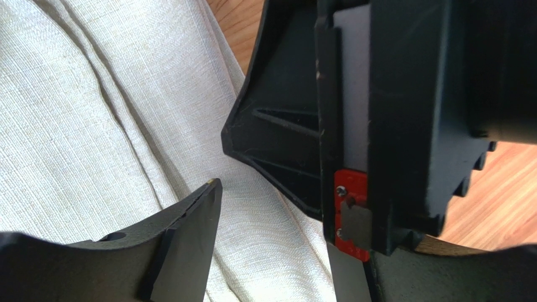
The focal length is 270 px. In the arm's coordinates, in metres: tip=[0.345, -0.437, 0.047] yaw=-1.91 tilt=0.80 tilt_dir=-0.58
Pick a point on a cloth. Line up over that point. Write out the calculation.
Cloth: at (122, 76)
Spot straight below the gripper: (259, 177)
Offset right in the picture ≈ -0.081 m
Offset up in the picture ≈ 0.061 m
Picture right, in the arm's axes = (cos(yaw), sin(yaw)) = (cos(-1.91), sin(-1.91)) = (-0.333, -0.943)
Picture up, in the arm's axes = (-sin(yaw), cos(yaw)) = (0.943, -0.333)
Move = offset right × picture right + offset up × picture up = -0.081 × (-0.333, -0.943) + 0.061 × (0.943, -0.333) = (0.084, 0.056) m
Goal = tip + move = (0.345, -0.437) + (0.084, 0.056) = (0.429, -0.381) m
Length of the move = √(0.084² + 0.056²) = 0.101 m
Lined up to begin with (within 0.02 m)? 0.101 ≥ 0.02, so no
